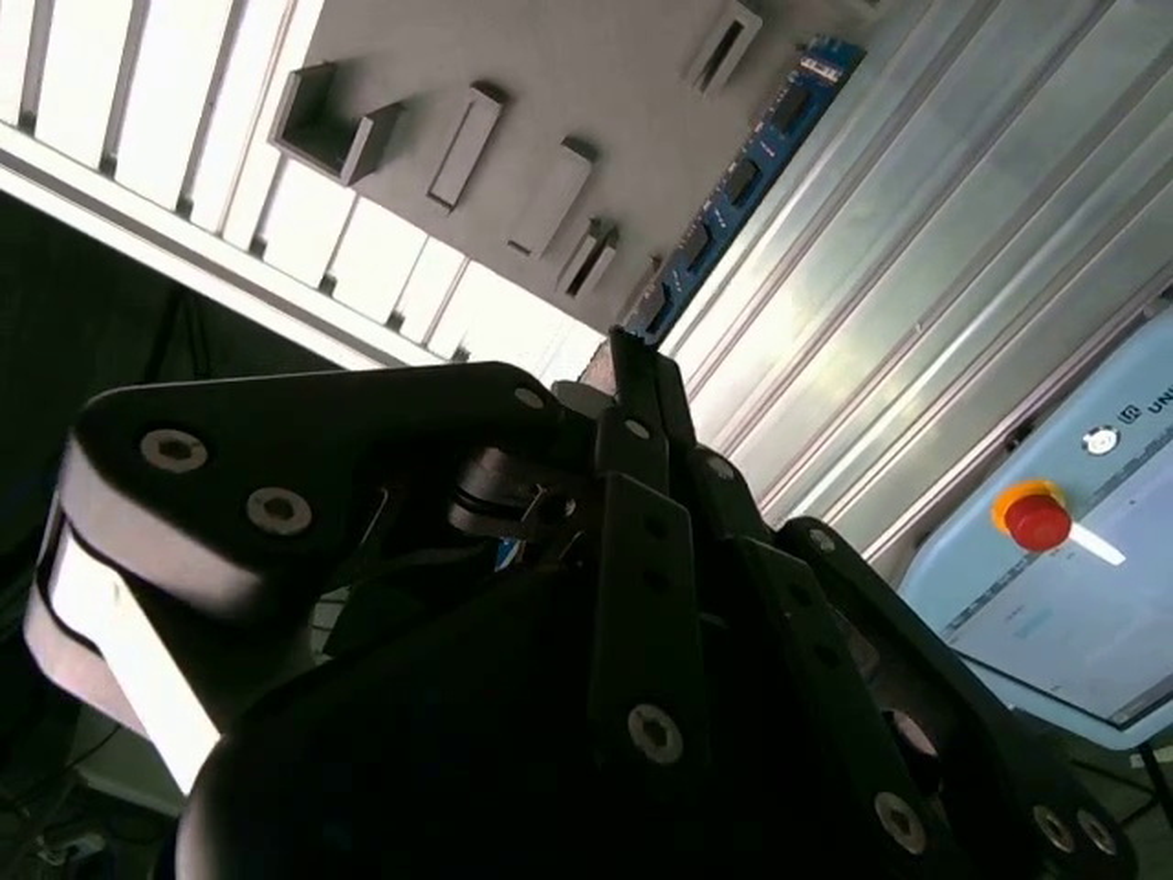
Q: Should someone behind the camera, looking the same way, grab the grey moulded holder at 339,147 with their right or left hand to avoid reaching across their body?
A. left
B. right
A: A.
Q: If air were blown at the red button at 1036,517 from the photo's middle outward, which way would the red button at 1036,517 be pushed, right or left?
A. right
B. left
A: A.
